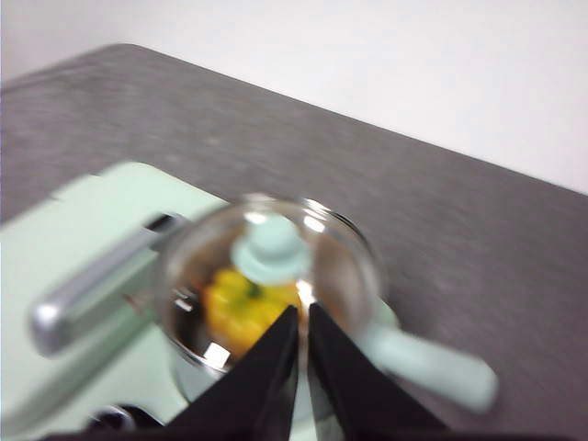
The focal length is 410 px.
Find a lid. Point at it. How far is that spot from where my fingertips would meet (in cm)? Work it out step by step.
Where the fingertips would meet: pixel (304, 318), depth: about 12.3 cm
Lid: pixel (264, 253), depth: about 25.5 cm
Ahead = object depth - fingertip depth = 25.5 - 12.3 = 13.2 cm
Right of the fingertips: about -2.4 cm
Down from the fingertips: about -0.9 cm
Straight-line distance = sqrt(ahead^2 + right^2 + down^2) = sqrt(13.2^2 + (-2.4)^2 + (-0.9)^2) = 13.4 cm
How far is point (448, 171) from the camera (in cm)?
63.7
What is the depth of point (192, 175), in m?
0.600
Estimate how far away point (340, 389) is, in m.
0.077
